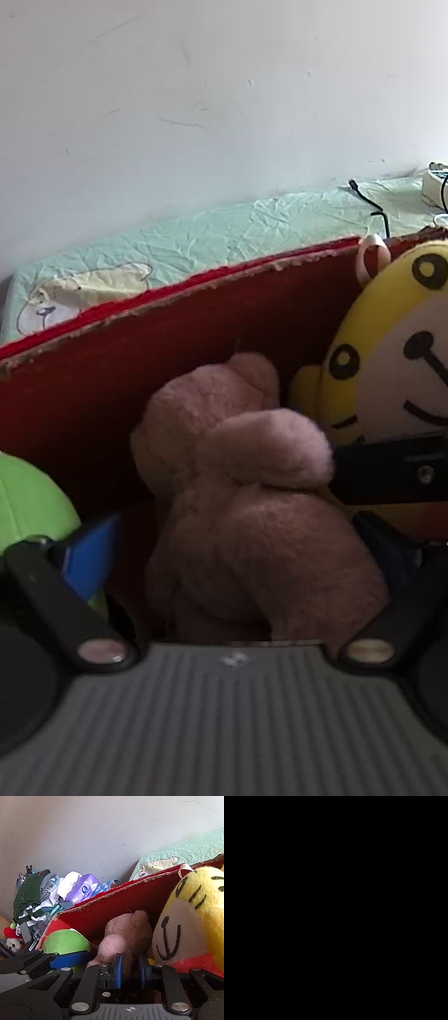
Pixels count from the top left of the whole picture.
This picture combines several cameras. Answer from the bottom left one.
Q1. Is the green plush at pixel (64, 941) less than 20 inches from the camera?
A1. yes

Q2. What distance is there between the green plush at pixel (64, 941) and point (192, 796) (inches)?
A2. ~20.6 inches

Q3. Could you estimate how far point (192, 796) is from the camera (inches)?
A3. ~15.7 inches

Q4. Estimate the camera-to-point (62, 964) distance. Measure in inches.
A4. ~7.9 inches

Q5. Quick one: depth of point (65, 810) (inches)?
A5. ~22.8 inches

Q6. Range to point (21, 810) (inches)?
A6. ~24.4 inches

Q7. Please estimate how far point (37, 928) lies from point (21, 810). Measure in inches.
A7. ~21.9 inches

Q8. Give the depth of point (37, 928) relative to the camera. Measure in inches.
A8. ~22.2 inches

